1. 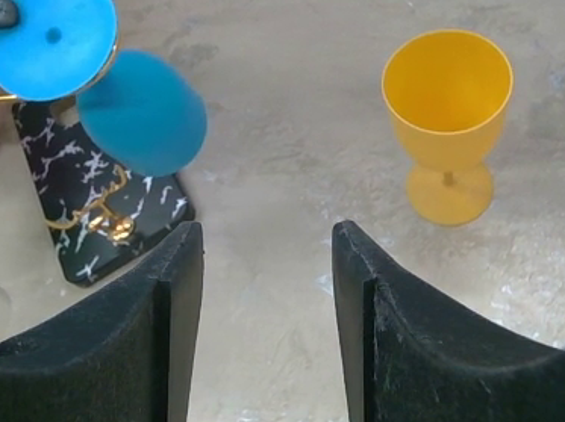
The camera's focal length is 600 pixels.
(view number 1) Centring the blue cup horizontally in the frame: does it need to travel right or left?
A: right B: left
A

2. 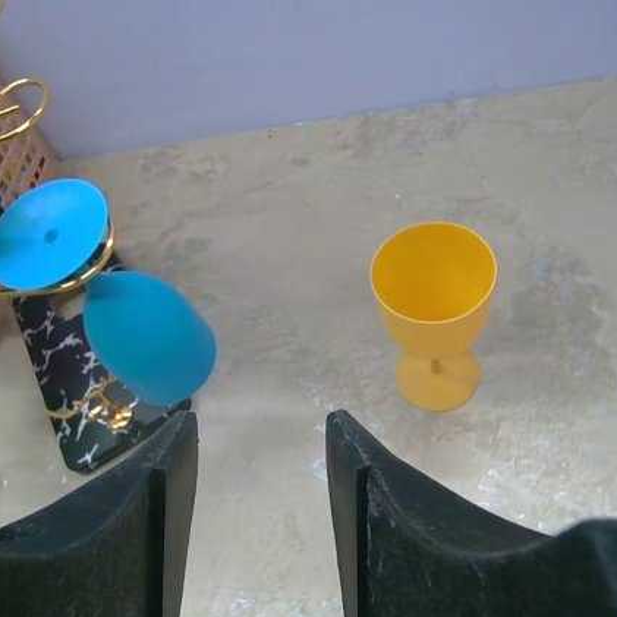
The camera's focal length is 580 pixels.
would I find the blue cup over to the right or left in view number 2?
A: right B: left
B

